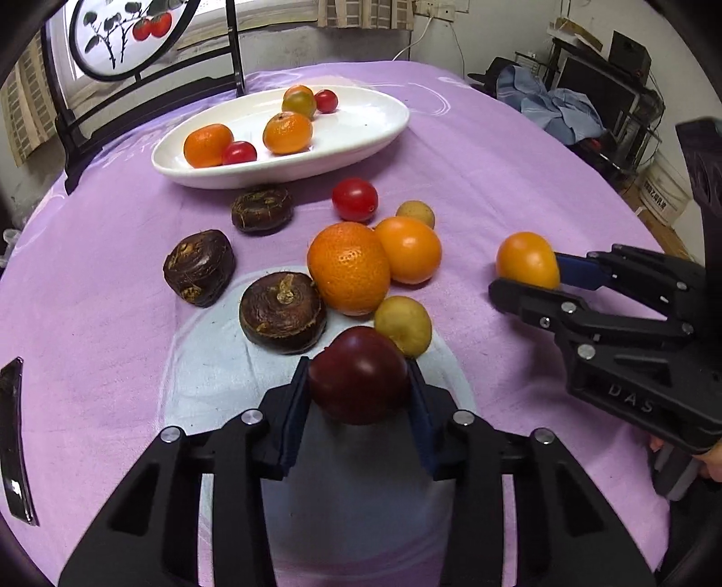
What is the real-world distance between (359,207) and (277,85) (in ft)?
1.279

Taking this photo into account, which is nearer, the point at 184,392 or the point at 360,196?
the point at 184,392

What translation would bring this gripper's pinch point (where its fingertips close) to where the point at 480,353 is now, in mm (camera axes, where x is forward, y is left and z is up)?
(1, -64, 6)

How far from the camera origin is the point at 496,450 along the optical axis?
60mm

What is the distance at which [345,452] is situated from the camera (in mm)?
106

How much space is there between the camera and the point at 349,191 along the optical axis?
0.165m

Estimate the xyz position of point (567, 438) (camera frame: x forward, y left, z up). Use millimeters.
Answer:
(102, -113, -75)

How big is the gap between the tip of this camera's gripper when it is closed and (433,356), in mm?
39

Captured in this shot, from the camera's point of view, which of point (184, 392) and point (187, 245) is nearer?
point (184, 392)

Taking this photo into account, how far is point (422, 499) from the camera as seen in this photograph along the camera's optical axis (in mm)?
93

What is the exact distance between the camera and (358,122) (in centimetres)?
26.0

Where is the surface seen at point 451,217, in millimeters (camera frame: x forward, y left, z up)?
(187, -68, 58)

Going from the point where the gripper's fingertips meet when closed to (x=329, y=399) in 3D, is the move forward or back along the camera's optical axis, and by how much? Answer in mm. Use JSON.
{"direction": "back", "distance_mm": 35}

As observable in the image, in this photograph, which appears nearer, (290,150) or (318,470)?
(318,470)

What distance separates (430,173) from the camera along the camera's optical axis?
8.57 inches

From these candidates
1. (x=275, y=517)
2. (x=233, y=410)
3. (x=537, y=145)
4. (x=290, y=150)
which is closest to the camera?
(x=275, y=517)

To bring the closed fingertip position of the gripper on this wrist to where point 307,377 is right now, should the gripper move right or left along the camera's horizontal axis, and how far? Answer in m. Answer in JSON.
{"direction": "left", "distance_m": 0.019}

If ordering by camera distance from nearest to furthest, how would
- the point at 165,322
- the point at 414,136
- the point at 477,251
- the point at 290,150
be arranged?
the point at 165,322 < the point at 477,251 < the point at 290,150 < the point at 414,136

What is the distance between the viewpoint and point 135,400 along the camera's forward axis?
0.358 feet

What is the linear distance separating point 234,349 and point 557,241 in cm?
23.9

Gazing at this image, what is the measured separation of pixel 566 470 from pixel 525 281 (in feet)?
0.319

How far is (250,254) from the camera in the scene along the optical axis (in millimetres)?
163

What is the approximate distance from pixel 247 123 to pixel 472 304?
311 mm

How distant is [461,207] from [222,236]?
0.169 m

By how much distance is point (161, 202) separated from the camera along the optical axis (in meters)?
0.196

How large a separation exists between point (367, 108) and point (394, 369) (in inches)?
11.85

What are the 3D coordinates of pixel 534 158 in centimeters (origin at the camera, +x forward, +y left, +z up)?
(25.1, -21.2, 16.6)
